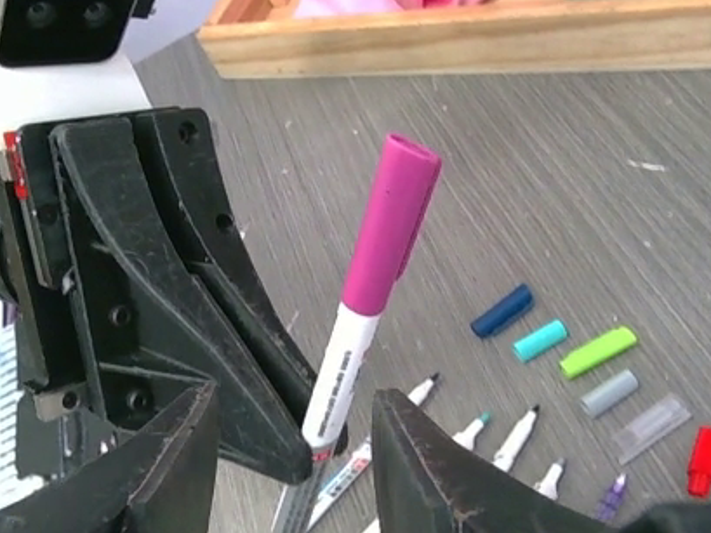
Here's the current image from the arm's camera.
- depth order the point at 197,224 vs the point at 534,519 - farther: the point at 197,224
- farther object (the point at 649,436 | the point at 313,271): the point at 313,271
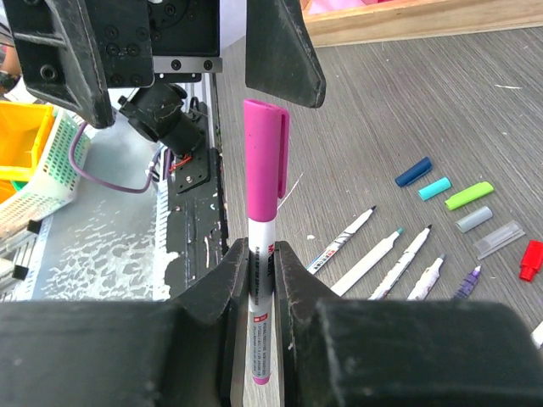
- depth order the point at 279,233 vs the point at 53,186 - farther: the point at 53,186
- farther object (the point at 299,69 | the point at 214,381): the point at 299,69
